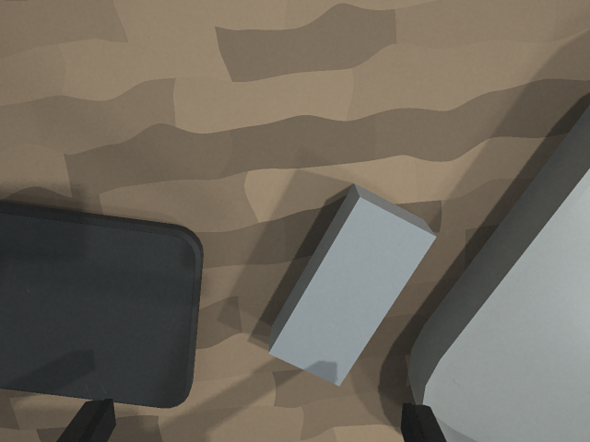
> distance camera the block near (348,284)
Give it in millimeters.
168 mm
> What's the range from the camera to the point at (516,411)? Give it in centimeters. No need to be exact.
20 cm
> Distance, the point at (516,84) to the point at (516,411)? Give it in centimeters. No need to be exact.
13 cm
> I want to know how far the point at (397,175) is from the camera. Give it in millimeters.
176 mm
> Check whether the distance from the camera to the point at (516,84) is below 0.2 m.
yes
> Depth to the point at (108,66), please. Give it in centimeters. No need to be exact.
17 cm
